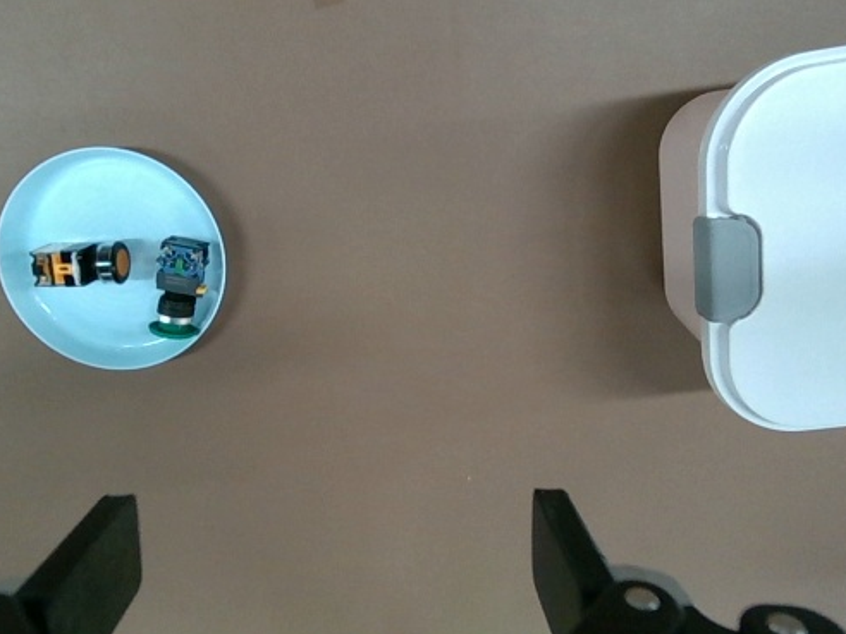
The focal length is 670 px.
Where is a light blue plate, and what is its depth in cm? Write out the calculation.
Position in the image: (91, 195)
Opposite edges: (110, 148), (110, 368)
Apparent size = 368 - 148 = 220 px
Physical size ~ 18.3 cm
Distance from the camera = focal length * physical size / apparent size = 670 * 18.3 / 220 = 55.7 cm
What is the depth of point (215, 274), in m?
0.542
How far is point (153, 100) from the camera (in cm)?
52.0
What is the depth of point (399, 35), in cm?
50.8
